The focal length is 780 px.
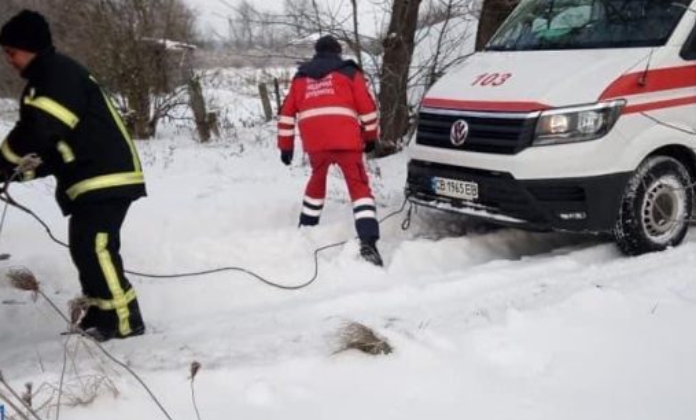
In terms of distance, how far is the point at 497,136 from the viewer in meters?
5.49

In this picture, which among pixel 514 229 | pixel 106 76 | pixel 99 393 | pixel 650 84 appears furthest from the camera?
pixel 106 76

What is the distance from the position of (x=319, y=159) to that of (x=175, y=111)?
12777 mm

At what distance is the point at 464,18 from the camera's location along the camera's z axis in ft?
32.4

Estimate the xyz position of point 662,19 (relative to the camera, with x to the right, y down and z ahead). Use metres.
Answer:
(2.27, -1.37, 5.59)

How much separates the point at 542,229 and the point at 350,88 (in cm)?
176

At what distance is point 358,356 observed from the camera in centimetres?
377

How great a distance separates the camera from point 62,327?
495 cm

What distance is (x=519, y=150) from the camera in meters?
5.35

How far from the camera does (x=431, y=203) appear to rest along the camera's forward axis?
6.05 meters

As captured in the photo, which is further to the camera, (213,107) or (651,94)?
(213,107)

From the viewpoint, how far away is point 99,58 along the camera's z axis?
16734 mm

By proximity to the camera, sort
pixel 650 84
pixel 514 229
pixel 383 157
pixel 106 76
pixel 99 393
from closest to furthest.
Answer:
pixel 99 393 → pixel 650 84 → pixel 514 229 → pixel 383 157 → pixel 106 76

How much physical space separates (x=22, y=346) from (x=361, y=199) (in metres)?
2.53

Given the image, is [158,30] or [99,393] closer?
[99,393]

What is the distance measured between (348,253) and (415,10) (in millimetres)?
5137

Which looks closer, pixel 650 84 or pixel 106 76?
pixel 650 84

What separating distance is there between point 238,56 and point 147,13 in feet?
21.5

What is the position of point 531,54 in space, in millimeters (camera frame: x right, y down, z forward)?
(1411, -1194, 5966)

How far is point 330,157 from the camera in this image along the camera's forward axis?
19.6 ft

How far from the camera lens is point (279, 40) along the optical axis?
1005cm

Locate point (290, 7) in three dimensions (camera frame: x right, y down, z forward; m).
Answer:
(-0.71, -2.49, 9.68)

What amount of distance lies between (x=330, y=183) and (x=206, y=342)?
4018 millimetres
